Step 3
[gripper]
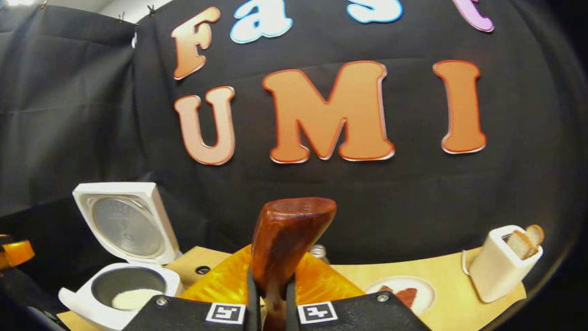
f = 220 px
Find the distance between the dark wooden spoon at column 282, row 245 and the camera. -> 83 mm
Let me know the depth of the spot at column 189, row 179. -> 938 mm
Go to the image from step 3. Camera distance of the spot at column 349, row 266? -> 649 mm
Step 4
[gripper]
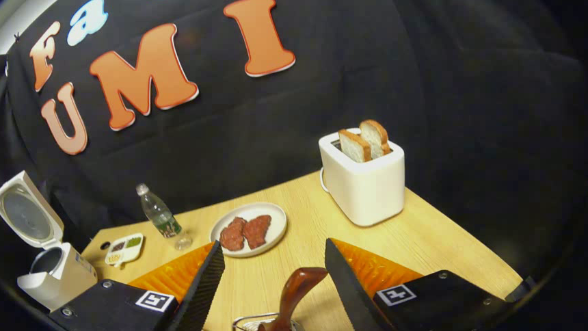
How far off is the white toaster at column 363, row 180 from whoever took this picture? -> 372 mm
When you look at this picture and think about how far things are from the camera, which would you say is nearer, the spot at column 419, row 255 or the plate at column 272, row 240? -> the spot at column 419, row 255
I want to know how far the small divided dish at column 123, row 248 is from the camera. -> 520 mm
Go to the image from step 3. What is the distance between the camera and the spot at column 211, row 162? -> 809 mm
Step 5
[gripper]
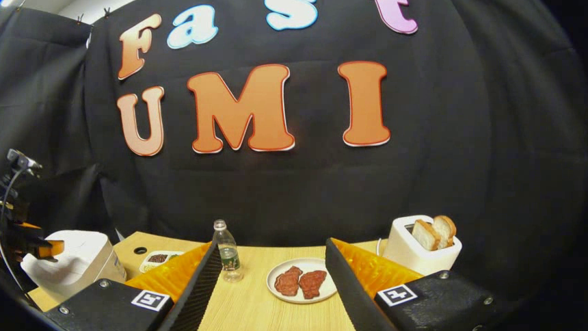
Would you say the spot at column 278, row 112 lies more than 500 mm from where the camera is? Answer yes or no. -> yes
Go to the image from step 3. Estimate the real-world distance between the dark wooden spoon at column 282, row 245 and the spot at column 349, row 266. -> 692 mm
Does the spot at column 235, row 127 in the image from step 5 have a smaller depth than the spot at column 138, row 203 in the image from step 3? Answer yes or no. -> no
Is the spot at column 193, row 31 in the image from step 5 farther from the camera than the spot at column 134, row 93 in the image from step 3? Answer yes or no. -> no
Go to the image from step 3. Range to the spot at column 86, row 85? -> 587 mm
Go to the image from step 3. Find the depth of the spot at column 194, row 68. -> 736 mm
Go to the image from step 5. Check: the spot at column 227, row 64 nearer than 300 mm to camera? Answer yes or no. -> no
